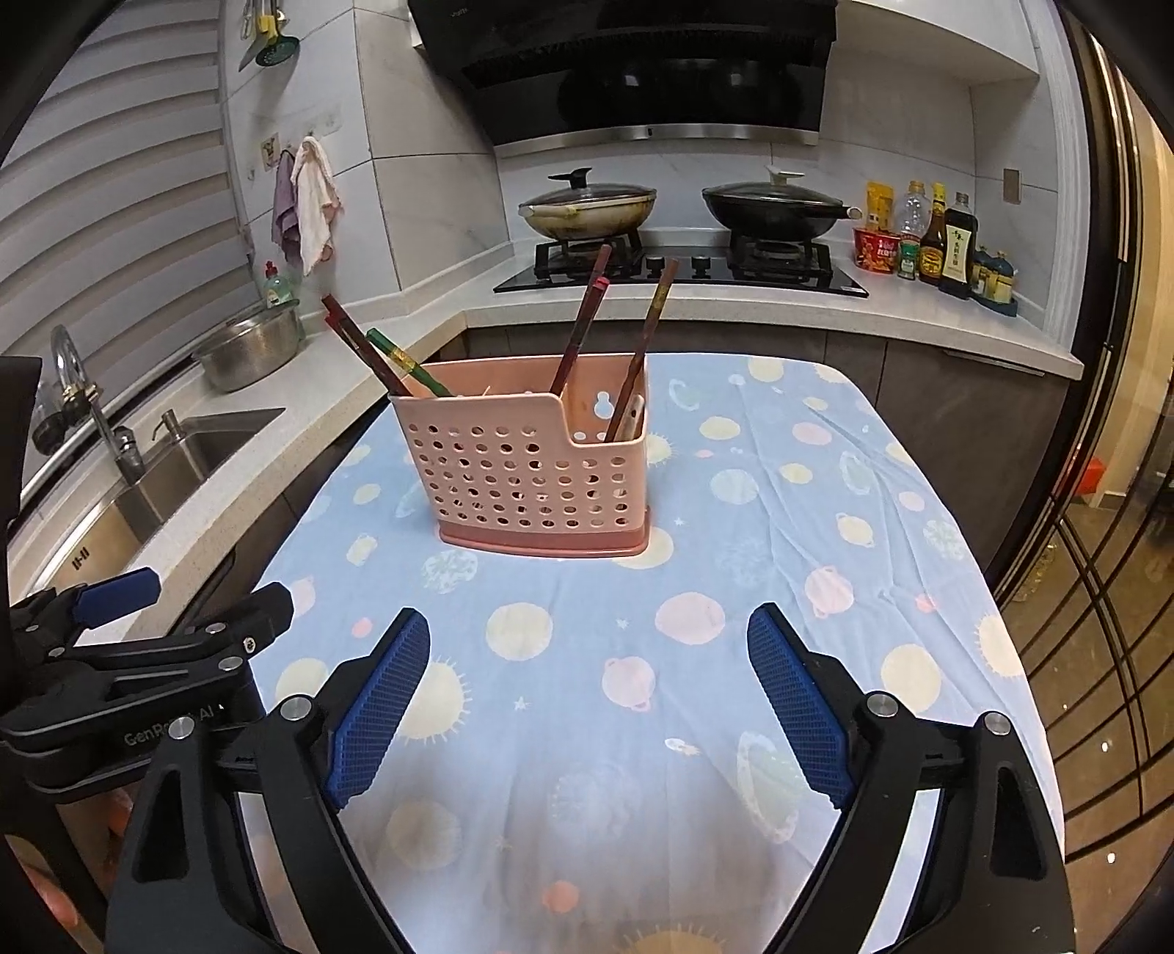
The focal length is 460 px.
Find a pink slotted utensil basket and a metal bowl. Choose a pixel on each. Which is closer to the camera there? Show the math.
Pink slotted utensil basket: pixel (507, 475), depth ≈ 32.6 cm
Metal bowl: pixel (246, 349), depth ≈ 66.8 cm
Compare the depths: 32.6 < 66.8
Closer: pink slotted utensil basket
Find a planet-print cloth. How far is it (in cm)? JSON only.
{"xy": [588, 780], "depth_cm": 22.5}
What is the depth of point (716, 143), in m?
0.93
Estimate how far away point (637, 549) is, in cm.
36.0
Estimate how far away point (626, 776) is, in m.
0.23
